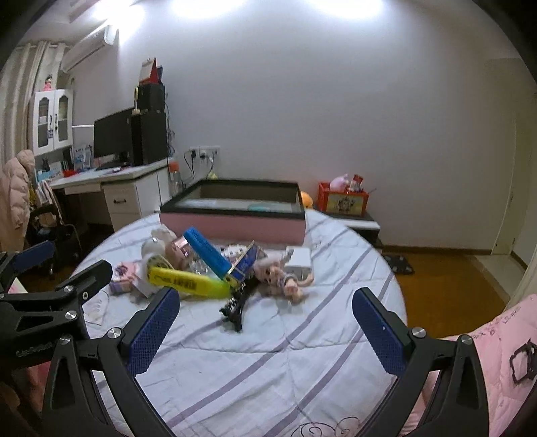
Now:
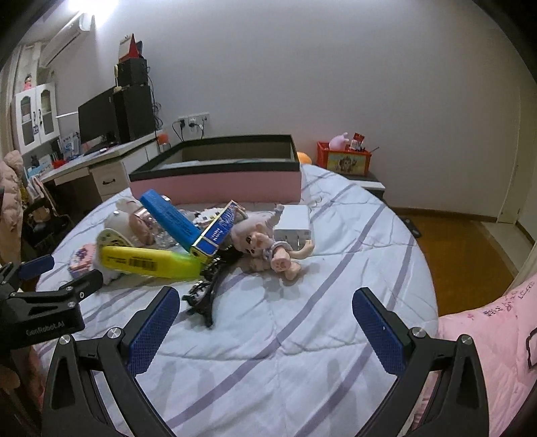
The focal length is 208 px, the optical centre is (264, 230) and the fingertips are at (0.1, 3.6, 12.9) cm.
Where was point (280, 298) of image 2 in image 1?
[288, 313]
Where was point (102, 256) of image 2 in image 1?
[149, 274]
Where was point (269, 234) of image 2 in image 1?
[282, 269]
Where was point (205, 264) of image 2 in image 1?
[234, 287]
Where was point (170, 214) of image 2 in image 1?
[208, 248]
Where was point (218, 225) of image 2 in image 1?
[245, 260]
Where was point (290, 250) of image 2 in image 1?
[297, 280]
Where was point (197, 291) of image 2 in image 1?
[231, 305]
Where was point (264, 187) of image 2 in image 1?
[276, 231]
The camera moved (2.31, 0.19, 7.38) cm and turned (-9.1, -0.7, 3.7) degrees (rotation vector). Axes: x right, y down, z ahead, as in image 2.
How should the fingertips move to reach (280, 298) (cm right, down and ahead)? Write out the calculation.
Match in image 1: (288, 313)
Lens distortion: too large to triangulate
Estimated depth ≈ 16.1 cm
Right of the camera ≈ 1.3 cm
Down from the camera ≈ 5.5 cm
Offset = (right, down, depth) - fingertips = (1.3, 5.5, 16.1) - (0.1, 3.6, 12.9) = (1.2, 1.9, 3.2) cm
If I closed now, would that point be between the fingertips? no
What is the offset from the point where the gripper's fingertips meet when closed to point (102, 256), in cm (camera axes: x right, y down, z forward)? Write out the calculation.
Match in image 1: (149, 274)
Lens distortion: too large to triangulate
Estimated depth ≈ 15.3 cm
Right of the camera ≈ -15.5 cm
Down from the camera ≈ 2.5 cm
Offset = (right, down, depth) - fingertips = (-15.5, 2.5, 15.3) - (0.1, 3.6, 12.9) = (-15.6, -1.1, 2.4) cm
If I closed now, would that point be between the fingertips? no
